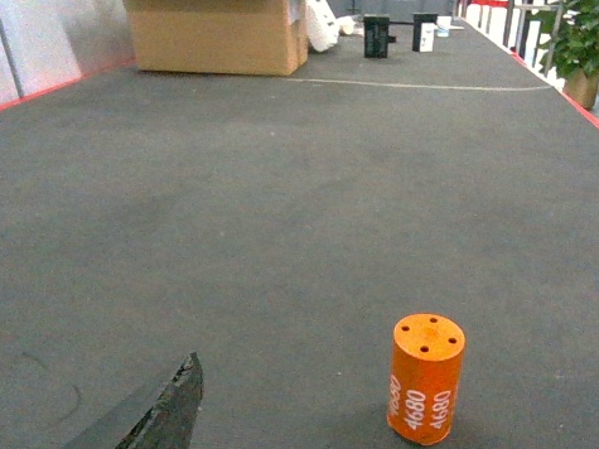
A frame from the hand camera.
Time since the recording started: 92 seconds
- Can you measure the spot at (106, 360) to the point at (425, 377) in inches? Leave out the unit.
= 10.5
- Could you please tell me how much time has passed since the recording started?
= 92 seconds
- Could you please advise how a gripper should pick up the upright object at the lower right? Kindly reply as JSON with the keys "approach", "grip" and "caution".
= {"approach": "from above or from the side, with the jaws open around it", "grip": "close gently on opposite sides of its body", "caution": "avoid knocking it over, as it could roll away"}
- What's the camera's distance to the point at (425, 377) in inches? Leave out the unit.
= 11.7
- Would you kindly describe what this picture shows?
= A small orange cylinder printed with white numbers stands on a wide dark grey surface, with part of a dark gripper at the bottom left and a cardboard box, some dark containers and a leafy plant in the background.
- Which lies at a shorter distance from the camera: the spot at (106, 360) or the spot at (352, 116)?
= spot at (106, 360)
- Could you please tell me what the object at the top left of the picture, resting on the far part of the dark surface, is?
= It looks like a brown cardboard box.
